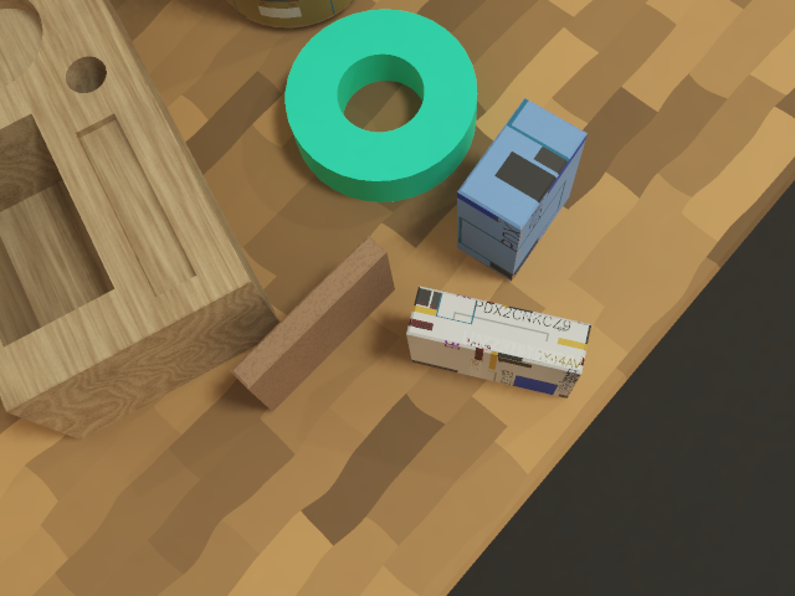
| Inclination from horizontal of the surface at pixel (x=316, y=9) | 90 degrees |
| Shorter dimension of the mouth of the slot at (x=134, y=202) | 1.4 centimetres |
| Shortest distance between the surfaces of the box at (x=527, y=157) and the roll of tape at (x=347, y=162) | 1.8 centimetres |
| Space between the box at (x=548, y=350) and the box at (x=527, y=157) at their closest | 2.1 centimetres |
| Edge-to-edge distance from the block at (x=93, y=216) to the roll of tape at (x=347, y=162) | 3.6 centimetres |
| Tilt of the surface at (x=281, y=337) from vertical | 90 degrees |
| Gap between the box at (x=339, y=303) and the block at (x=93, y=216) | 1.0 centimetres |
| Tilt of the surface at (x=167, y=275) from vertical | 90 degrees |
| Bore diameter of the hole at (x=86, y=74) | 1.4 centimetres |
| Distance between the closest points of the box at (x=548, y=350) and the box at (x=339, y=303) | 1.5 centimetres |
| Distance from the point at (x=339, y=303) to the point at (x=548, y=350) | 6.7 centimetres |
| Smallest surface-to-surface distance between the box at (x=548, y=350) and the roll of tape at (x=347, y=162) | 4.7 centimetres |
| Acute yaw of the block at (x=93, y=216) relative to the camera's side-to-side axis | 61 degrees |
